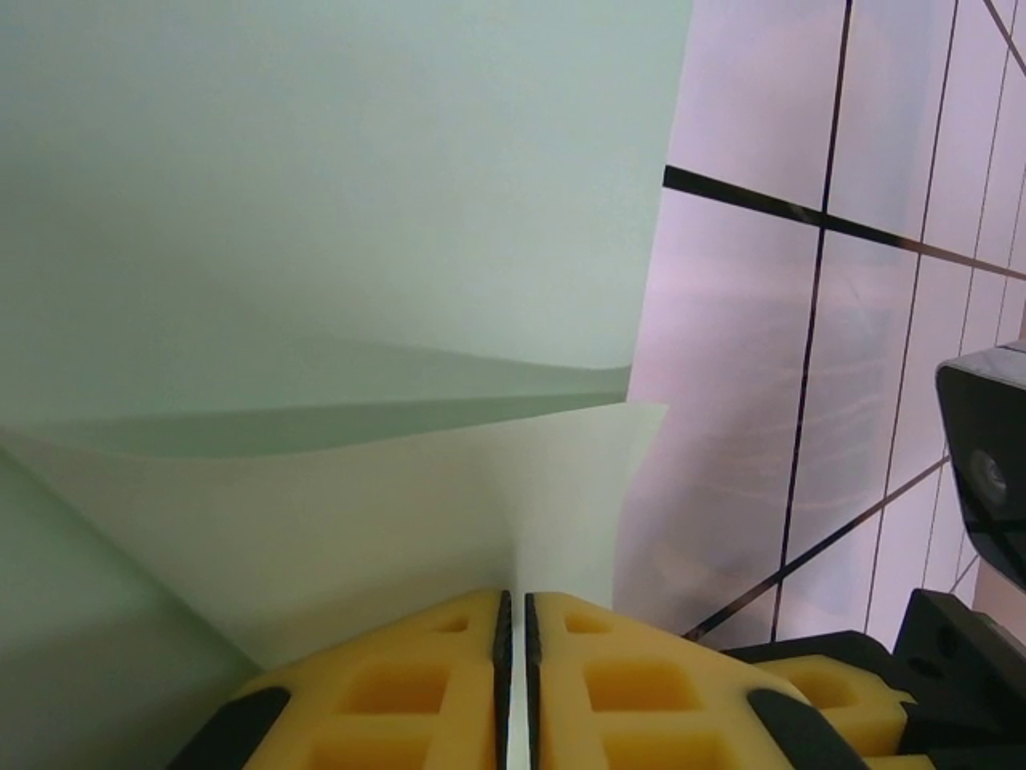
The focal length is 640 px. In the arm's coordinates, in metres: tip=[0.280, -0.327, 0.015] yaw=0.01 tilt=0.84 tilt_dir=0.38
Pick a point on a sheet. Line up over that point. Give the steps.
Sheet: at (323, 241)
Going straight down, the gripper lands at: (490, 605)
Error right in the image ≈ -0.024 m
Error up in the image ≈ 0.054 m
Image right, in the arm's axes = (cos(yaw), sin(yaw)) = (cos(0.01), sin(0.01)) = (1.000, 0.010)
Image up, in the arm's axes = (-sin(yaw), cos(yaw)) = (-0.010, 1.000)
Move = error right · image right + error up · image up = -0.024 · (1.000, 0.010) + 0.054 · (-0.010, 1.000) = (-0.025, 0.054) m
Target = tip + move = (0.280, -0.327) + (-0.025, 0.054) = (0.255, -0.273) m
Length of the move = √((-0.025)² + 0.054²) = 0.060 m
Lined up to begin with (within 0.02 m)? 0.060 ≥ 0.02, so no
